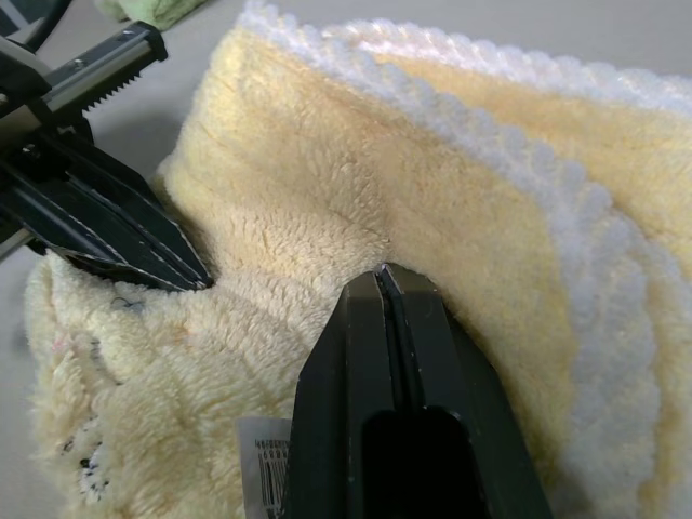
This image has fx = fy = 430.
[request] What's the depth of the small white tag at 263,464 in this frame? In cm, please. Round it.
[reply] That's 7 cm.
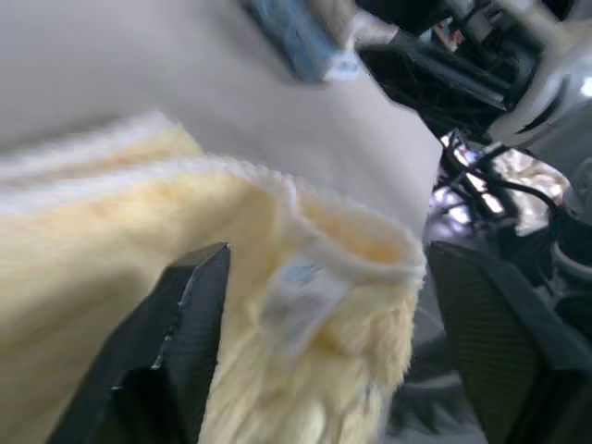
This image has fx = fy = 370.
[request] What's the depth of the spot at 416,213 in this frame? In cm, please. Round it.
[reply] That's 37 cm.
